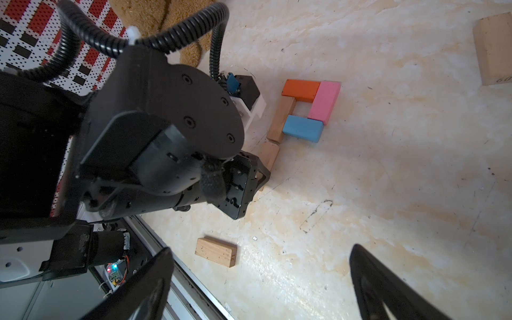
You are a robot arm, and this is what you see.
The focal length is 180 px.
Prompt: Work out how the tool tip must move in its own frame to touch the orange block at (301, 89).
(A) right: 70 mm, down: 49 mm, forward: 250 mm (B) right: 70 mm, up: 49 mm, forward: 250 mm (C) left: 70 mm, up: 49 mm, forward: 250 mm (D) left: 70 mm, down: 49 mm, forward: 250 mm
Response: B

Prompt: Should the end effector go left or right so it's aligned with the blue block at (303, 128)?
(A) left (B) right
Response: B

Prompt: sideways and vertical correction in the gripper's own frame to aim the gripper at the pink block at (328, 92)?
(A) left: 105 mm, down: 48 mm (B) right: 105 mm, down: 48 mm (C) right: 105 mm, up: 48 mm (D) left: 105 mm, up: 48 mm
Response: C

